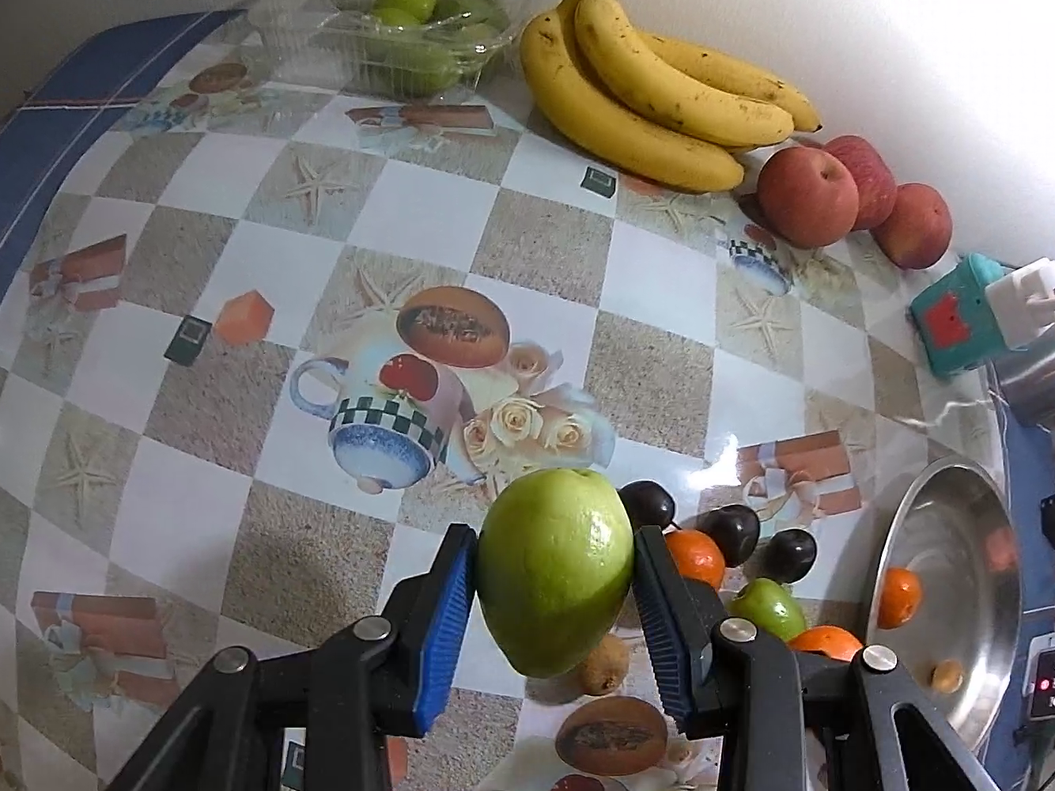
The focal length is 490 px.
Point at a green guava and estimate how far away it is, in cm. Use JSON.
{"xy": [554, 568], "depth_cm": 9.8}
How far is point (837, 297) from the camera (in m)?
0.29
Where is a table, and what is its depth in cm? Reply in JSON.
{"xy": [223, 294], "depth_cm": 19.3}
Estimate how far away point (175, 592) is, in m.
0.15
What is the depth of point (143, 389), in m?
0.17
